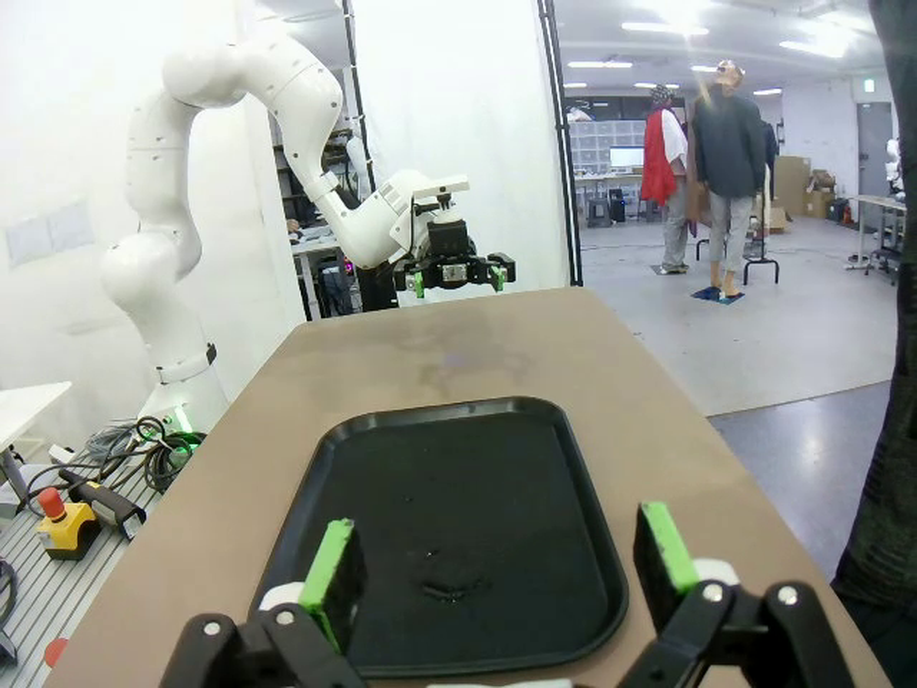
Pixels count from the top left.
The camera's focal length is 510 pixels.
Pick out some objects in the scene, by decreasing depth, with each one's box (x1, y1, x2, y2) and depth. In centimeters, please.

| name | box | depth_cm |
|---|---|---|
| cardboard box | [774, 155, 811, 216] | 632.3 |
| cardboard box | [804, 191, 835, 219] | 631.5 |
| cardboard box | [810, 169, 837, 192] | 609.1 |
| cardboard box | [767, 205, 788, 234] | 604.3 |
| computer monitor | [610, 148, 643, 168] | 591.2 |
| red cape | [640, 109, 676, 205] | 429.5 |
| mannequin | [642, 85, 688, 275] | 411.4 |
| mannequin | [693, 60, 765, 300] | 322.5 |
| white table | [291, 236, 340, 320] | 282.2 |
| black tray | [251, 397, 628, 678] | 38.7 |

